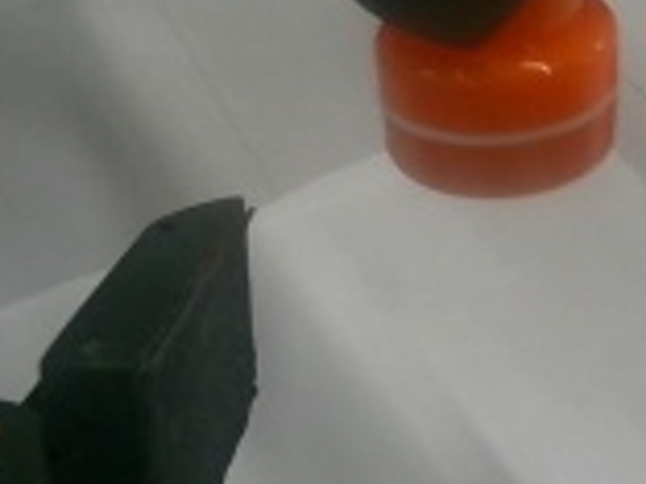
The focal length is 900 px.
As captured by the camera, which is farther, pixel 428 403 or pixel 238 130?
pixel 238 130

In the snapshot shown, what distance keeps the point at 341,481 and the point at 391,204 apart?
0.063 metres

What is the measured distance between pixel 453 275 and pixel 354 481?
4.7 cm

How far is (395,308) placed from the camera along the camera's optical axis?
17.1cm

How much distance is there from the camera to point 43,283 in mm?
180

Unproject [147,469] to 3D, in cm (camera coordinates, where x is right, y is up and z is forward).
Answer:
(-1.3, -1.8, 7.2)

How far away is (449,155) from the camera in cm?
8.8

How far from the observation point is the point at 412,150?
0.092 meters

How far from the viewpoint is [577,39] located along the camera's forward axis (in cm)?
8.2

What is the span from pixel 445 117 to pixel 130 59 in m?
0.154

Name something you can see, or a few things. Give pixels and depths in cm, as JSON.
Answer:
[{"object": "stamp", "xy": [498, 93], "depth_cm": 8.3}]

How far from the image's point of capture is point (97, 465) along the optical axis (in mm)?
72

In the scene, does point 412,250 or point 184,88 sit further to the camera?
point 184,88

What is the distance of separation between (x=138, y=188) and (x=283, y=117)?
37 millimetres

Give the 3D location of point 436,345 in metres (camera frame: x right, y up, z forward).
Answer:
(0.021, -0.019, 0.165)

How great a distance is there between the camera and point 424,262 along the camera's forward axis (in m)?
0.178

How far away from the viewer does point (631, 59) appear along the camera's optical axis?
0.712 feet

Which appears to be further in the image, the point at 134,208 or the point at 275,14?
the point at 275,14
